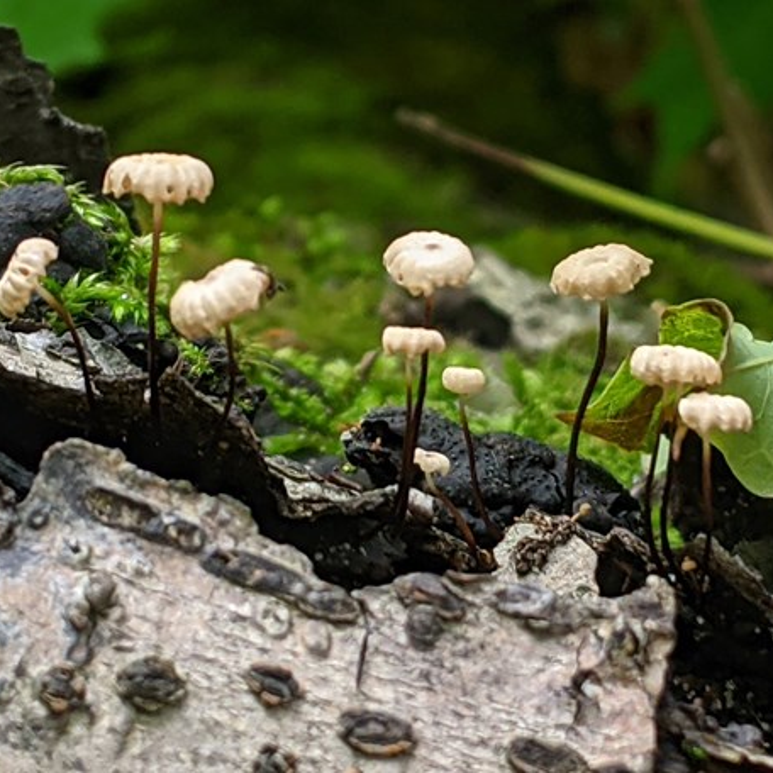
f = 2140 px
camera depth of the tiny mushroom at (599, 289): 233 millimetres.
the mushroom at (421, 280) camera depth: 227 millimetres.
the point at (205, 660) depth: 216 millimetres.
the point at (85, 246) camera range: 279 millimetres.
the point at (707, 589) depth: 236 millimetres.
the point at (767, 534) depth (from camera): 269 millimetres.
